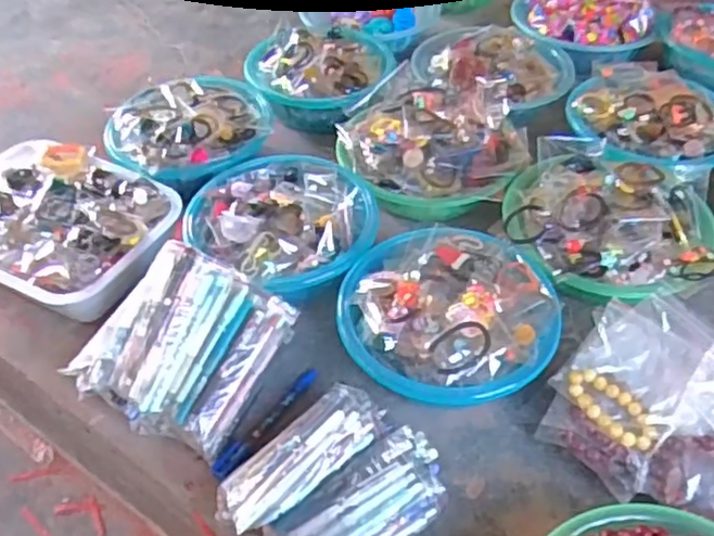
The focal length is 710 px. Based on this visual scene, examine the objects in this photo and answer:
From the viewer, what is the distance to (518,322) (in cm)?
71.7

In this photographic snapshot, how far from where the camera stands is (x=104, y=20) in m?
1.341

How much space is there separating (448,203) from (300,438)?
0.395 meters

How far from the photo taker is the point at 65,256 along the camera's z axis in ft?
2.623

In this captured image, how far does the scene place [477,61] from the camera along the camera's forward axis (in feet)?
3.490

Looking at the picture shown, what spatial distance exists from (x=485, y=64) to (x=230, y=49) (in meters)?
0.476

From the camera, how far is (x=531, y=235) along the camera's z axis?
2.678 feet

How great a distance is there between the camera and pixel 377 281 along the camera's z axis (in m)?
0.752

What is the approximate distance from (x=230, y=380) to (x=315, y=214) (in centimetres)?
23.5

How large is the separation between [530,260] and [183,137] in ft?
1.516

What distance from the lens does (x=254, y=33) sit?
1304 millimetres

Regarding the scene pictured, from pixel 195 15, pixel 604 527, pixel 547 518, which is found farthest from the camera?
pixel 195 15

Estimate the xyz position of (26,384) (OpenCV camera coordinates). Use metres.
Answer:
(-0.370, 0.130, 0.798)

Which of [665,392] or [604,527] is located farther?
[665,392]

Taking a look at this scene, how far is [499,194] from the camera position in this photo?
87.3 centimetres

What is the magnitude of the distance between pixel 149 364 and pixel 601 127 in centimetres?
67.2

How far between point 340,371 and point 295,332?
0.065 metres

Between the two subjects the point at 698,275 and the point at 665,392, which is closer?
the point at 665,392

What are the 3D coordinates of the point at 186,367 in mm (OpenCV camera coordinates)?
(-162, 94, 677)

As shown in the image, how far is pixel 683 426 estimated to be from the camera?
0.661 m

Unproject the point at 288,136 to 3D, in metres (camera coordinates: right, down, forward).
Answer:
(-0.107, -0.205, 1.108)

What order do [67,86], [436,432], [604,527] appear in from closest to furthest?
[604,527] < [436,432] < [67,86]

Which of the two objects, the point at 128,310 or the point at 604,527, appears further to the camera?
the point at 128,310
